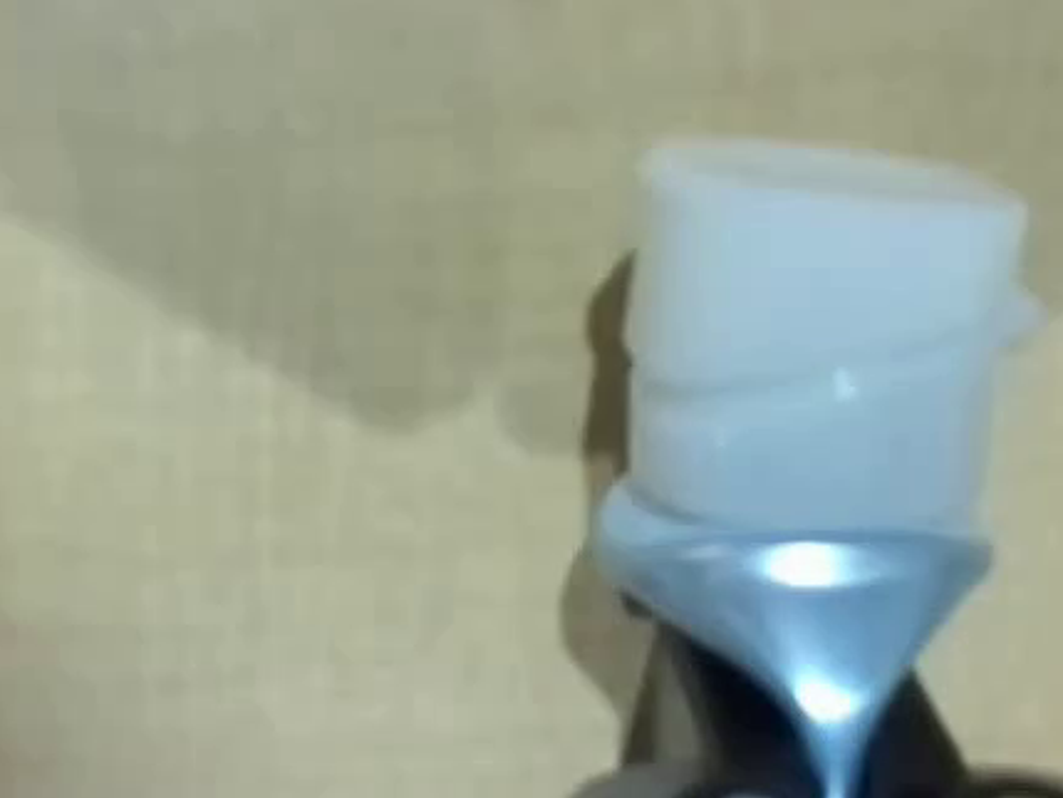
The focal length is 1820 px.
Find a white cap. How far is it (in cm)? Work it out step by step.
Position in the image: (833, 308)
Opposite edges: (628, 320), (995, 361)
Size in pixels = √((995 − 628)² + (361 − 320)²) = 369 px
Real size ≈ 3.0 cm
Distance from the camera = focal length × real size / size in pixels = 1820 × 3.0 / 369 = 14.8 cm
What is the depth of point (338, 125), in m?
0.176
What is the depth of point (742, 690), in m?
0.151
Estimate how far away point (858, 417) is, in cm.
14.6
